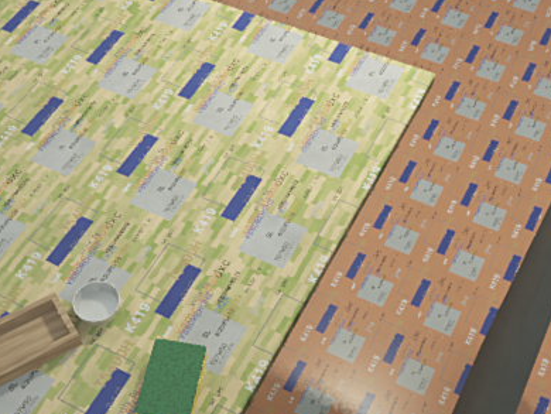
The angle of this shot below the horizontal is 52 deg.
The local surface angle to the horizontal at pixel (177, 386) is 0 deg.
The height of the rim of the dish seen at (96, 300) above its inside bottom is 0.019 meters.
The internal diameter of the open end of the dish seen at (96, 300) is 0.063 meters.
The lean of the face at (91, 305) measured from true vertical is 90 deg.
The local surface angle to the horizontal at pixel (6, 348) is 0 deg.
